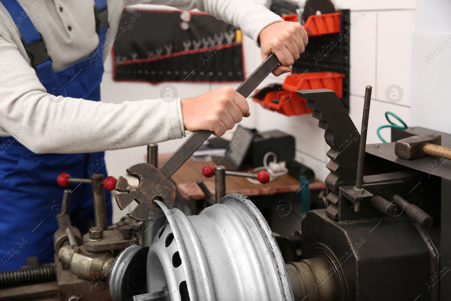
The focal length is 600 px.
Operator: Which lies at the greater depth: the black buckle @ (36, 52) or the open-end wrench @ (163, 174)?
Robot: The black buckle.
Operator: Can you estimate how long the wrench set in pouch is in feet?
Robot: 2.0 feet.
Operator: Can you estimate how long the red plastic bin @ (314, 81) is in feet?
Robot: 0.6 feet.
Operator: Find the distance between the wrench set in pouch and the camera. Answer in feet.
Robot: 9.4 feet.
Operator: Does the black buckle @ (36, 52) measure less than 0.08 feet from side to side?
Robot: No.
